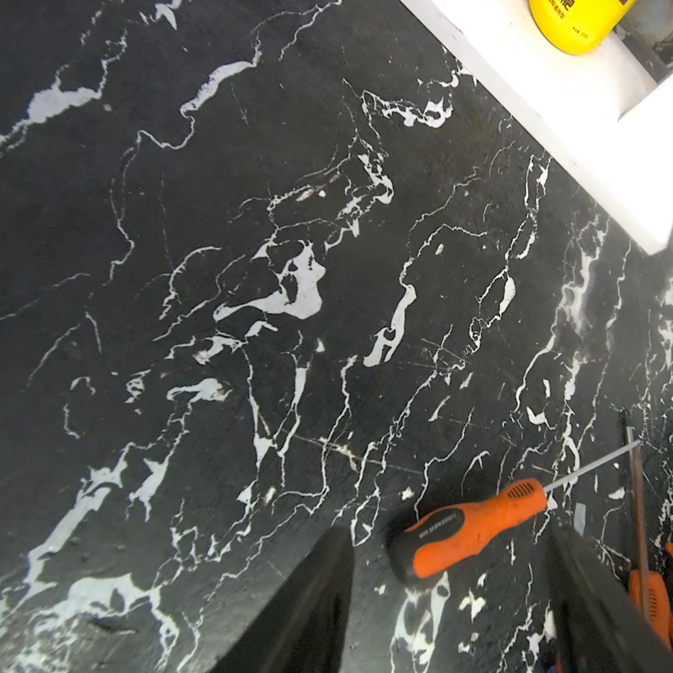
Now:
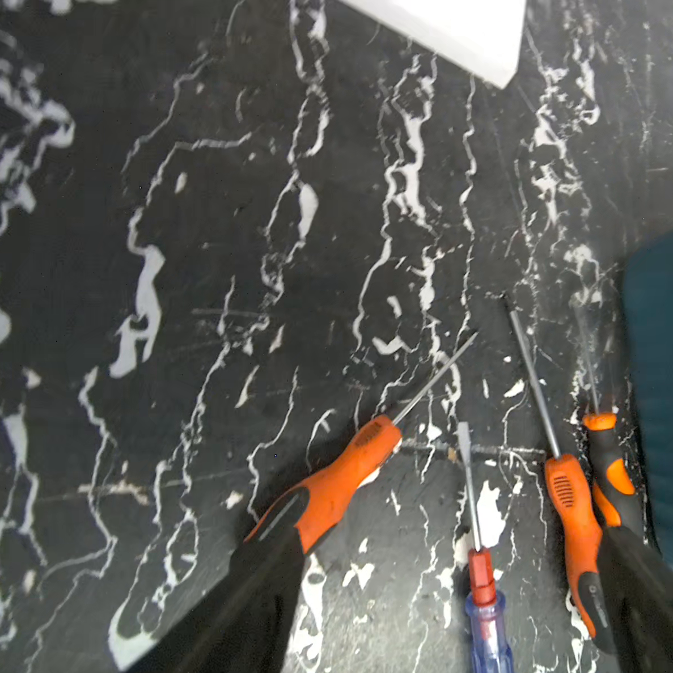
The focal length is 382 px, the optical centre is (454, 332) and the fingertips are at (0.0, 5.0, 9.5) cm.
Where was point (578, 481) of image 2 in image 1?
[662, 599]
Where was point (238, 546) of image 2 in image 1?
[398, 533]
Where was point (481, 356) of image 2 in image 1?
[597, 455]
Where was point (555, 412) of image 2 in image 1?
[645, 528]
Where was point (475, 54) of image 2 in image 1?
[640, 227]
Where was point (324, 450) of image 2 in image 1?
[475, 483]
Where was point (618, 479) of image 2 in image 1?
out of view
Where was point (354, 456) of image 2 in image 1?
[504, 503]
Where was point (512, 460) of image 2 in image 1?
[604, 557]
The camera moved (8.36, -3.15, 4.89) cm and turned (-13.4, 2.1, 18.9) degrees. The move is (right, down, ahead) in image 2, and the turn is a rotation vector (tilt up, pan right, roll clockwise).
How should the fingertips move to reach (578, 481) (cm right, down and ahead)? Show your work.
In image 1: (662, 599)
Lens distortion: small
Without the rotation = (662, 599) rotated by (13.4, -2.1, -18.9) degrees = (677, 414)
Disparity in x = 677 − 578 = 99 px
Pixels from centre = 677 − 454 = 223 px
Depth = (focal length × move right − pixels from centre × move ahead) ÷ disparity = (382 × 8.36 − 223 × 4.89) ÷ 99 = (3193.52 − 1090.47) ÷ 99 = 2103.05 ÷ 99 = 21.2 cm
Right of the camera ≈ 6.9 cm
Down from the camera ≈ 7.7 cm
Offset = (right, down, depth) − fingertips = (6.9, 7.7, 21.2) − (0.0, 5.0, 9.5) = (6.9, 2.7, 11.7) cm
If I closed now, would that point be between the fingertips? no
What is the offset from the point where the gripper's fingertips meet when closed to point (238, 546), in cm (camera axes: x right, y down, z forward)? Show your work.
In image 1: (398, 533)
Lens distortion: small
Without the rotation = (398, 533) rotated by (13.4, -2.1, -18.9) degrees = (438, 440)
Disparity in x = 438 − 238 = 200 px
Pixels from centre = 438 − 454 = -16 px
Depth = (focal length × move right − pixels from centre × move ahead) ÷ disparity = (382 × 8.36 − (-16) × 4.89) ÷ 200 = (3193.52 − (-78.24)) ÷ 200 = 3271.76 ÷ 200 = 16.4 cm
Right of the camera ≈ -9.3 cm
Down from the camera ≈ 8.6 cm
Offset = (right, down, depth) − fingertips = (-9.3, 8.6, 16.4) − (0.0, 5.0, 9.5) = (-9.3, 3.6, 6.9) cm
If I closed now, would that point be between the fingertips? no
